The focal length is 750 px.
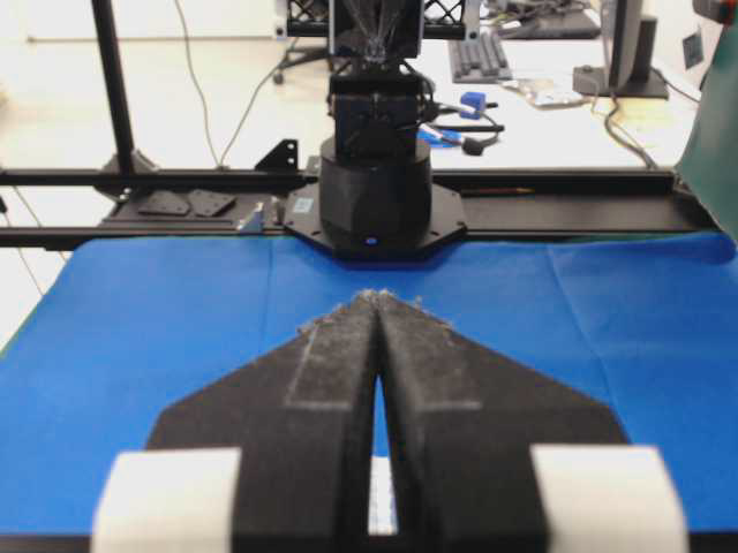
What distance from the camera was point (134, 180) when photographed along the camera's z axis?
0.683m

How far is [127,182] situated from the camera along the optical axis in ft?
2.242

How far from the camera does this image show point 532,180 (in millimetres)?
654
